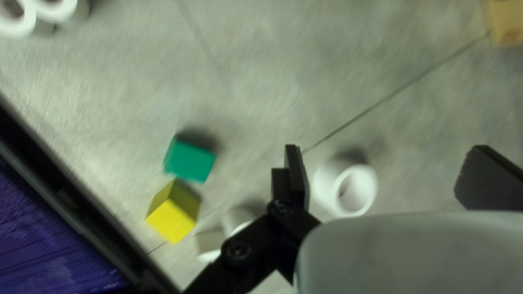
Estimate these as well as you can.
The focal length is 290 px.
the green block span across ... 1.7 in
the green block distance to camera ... 10.7 in
